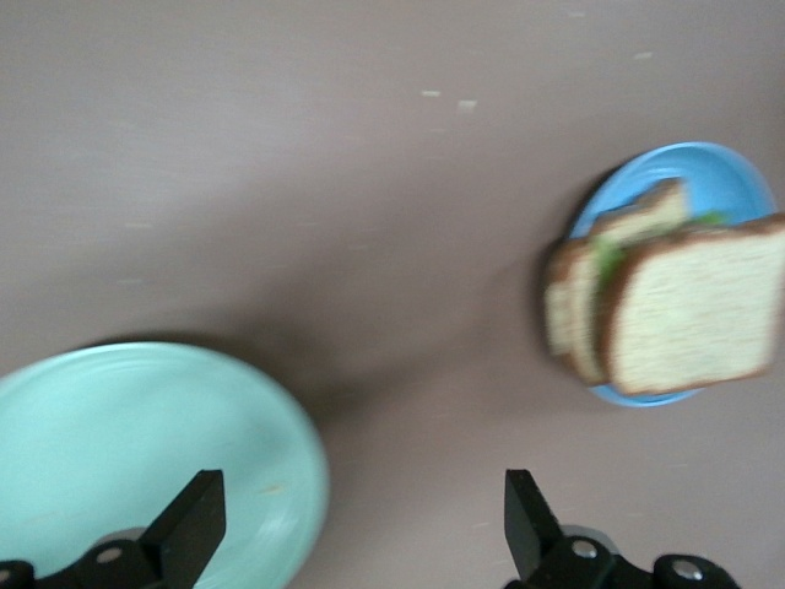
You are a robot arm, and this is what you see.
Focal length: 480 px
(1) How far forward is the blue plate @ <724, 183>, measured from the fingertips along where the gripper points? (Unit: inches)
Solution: Estimated 8.4 inches.
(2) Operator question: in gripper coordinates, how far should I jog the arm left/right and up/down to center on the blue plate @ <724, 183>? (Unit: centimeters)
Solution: Move 26.4 centimeters right and 13.4 centimeters up.
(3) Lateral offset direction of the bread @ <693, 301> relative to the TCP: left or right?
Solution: My answer: right.
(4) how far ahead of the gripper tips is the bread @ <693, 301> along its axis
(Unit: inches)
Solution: The bread @ <693, 301>: 5.4 inches.
